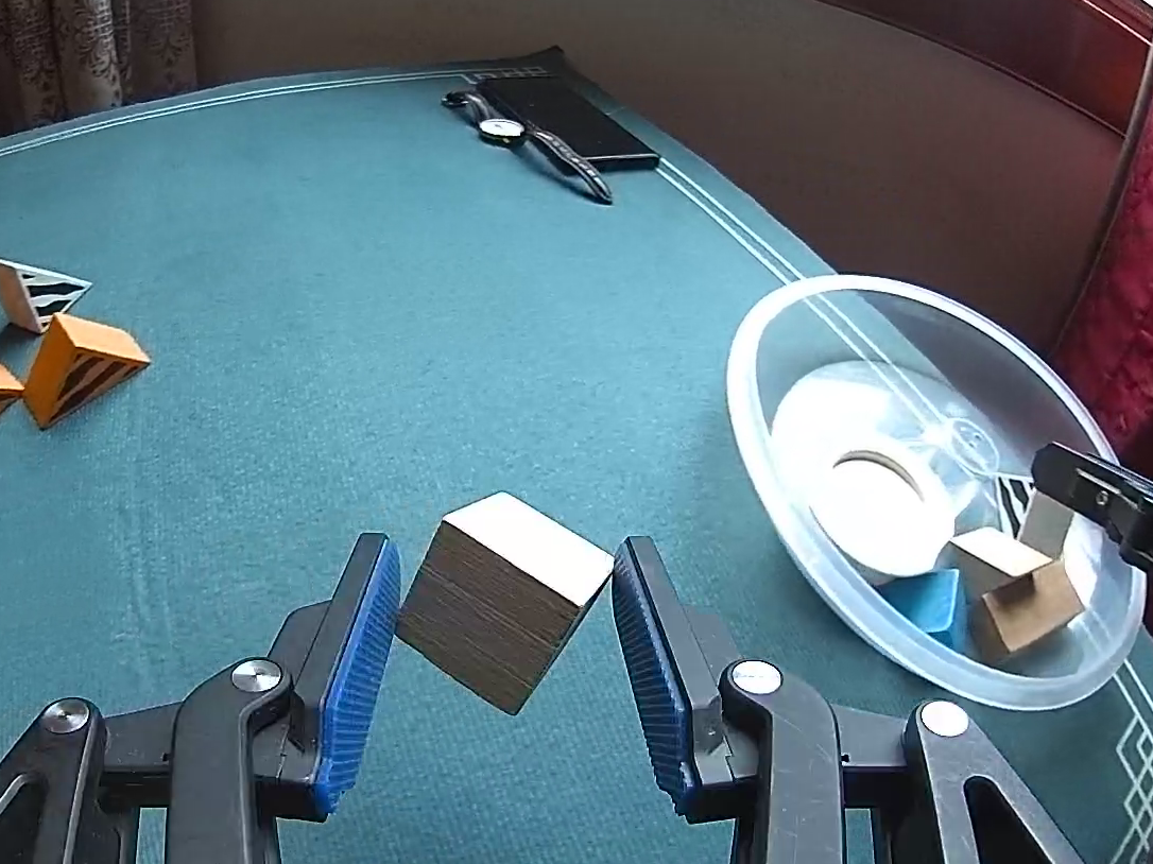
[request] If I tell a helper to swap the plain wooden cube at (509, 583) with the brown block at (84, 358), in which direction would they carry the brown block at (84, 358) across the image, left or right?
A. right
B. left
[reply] A
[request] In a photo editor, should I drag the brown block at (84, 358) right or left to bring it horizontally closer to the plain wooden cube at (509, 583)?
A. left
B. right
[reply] B
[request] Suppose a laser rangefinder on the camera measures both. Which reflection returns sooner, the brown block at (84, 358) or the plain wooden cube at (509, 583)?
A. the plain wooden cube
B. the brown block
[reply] A
